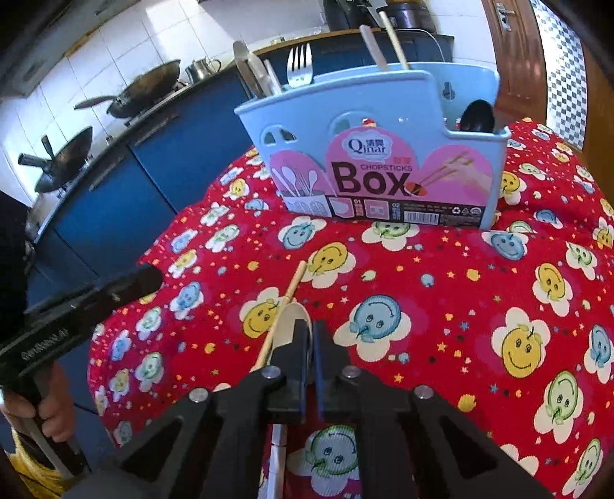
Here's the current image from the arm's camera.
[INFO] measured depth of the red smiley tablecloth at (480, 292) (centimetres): 11
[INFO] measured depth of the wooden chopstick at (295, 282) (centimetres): 16
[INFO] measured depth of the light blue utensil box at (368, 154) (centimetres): 13
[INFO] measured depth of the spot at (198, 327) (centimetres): 16
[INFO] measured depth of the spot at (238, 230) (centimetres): 22
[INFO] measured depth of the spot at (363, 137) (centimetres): 12
